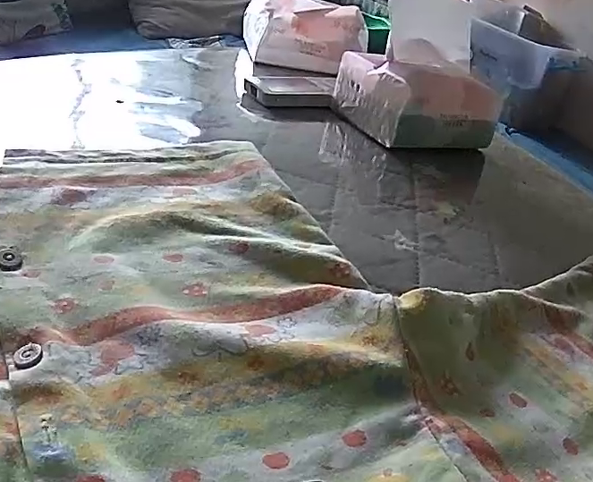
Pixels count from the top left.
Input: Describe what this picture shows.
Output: A pastel patterned garment with buttons lies spread on a shiny table, with two soft packs that look like tissues and a few other items toward the back.
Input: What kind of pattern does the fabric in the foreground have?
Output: It has soft multicolored stripes with small reddish dots and flower shapes.
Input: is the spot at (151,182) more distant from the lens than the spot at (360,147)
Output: Nope
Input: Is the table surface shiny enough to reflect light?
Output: Yes, it is.
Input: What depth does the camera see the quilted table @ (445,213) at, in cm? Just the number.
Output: 44.6
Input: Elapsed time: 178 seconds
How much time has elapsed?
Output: 178 seconds
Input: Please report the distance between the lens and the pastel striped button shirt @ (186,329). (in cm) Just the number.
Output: 26.6
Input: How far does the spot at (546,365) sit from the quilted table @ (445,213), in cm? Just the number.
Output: 15.1
